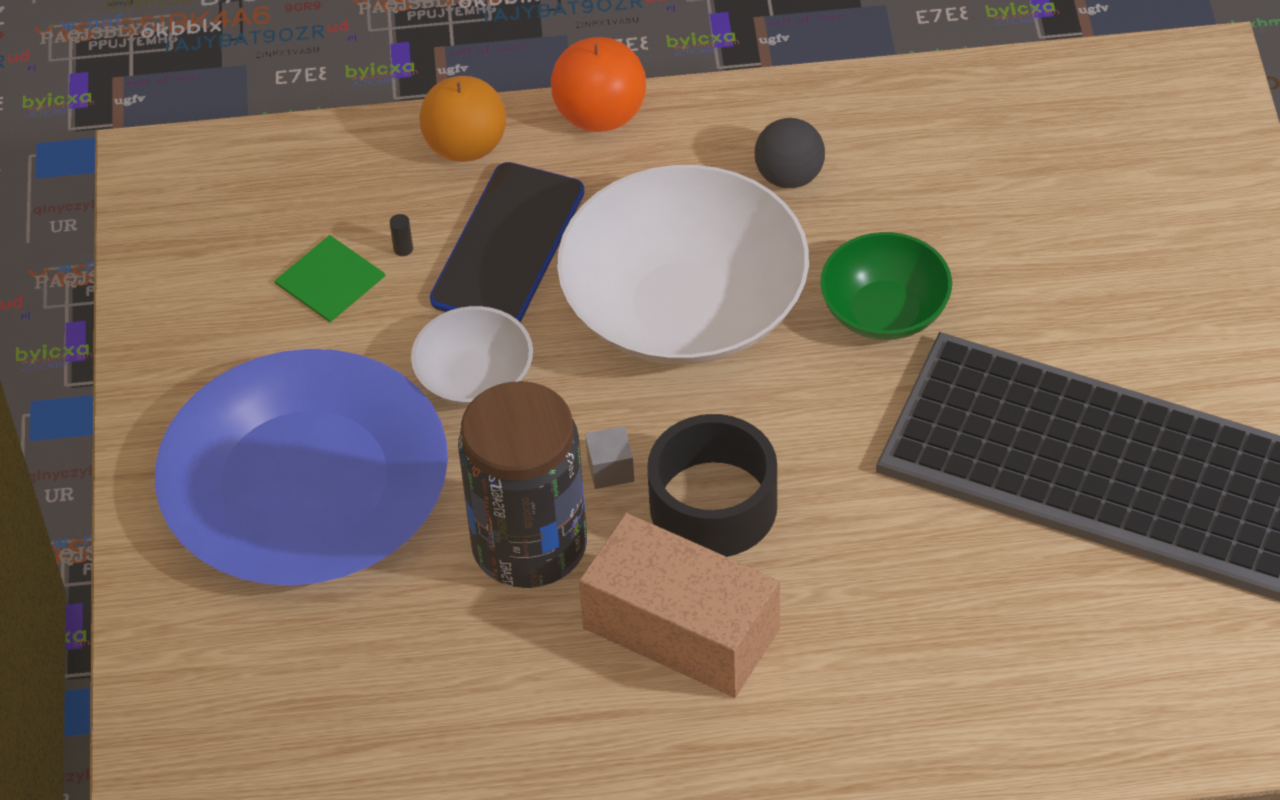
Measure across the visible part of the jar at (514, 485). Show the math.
Actual size ≈ 8.0 cm
Endpoints: (464, 491), (581, 477)
Apparent size = √((581 − 464)² + (491 − 477)²) = 118 px
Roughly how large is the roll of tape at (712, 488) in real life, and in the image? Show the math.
Actual size ≈ 9.9 cm
Endpoints: (712, 414), (712, 550)
Apparent size = 550 − 414 = 136 px
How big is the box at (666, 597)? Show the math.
Actual size ≈ 13.3 cm
Endpoints: (591, 563), (768, 644)
Apparent size = √((768 − 591)² + (644 − 563)²) = 195 px
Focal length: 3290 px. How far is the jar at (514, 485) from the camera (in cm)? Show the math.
Distance from the camera = focal length × actual size ÷ apparent size = 3290 × 8.0 ÷ 118 = 223.1 cm
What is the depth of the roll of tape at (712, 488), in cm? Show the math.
Distance from the camera = focal length × actual size ÷ apparent size = 3290 × 9.9 ÷ 136 = 239.5 cm
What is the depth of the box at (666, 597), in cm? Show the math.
Distance from the camera = focal length × actual size ÷ apparent size = 3290 × 13.3 ÷ 195 = 224.4 cm
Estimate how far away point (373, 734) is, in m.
2.229
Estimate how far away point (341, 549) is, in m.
2.312
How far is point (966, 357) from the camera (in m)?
2.391
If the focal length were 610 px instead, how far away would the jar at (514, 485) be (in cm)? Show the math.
Distance from the camera = focal length × actual size ÷ apparent size = 610 × 8.0 ÷ 118 = 41.4 cm
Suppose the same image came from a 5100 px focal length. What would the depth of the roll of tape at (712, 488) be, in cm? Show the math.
Distance from the camera = focal length × actual size ÷ apparent size = 5100 × 9.9 ÷ 136 = 371.2 cm
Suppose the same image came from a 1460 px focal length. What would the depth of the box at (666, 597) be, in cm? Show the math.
Distance from the camera = focal length × actual size ÷ apparent size = 1460 × 13.3 ÷ 195 = 99.6 cm
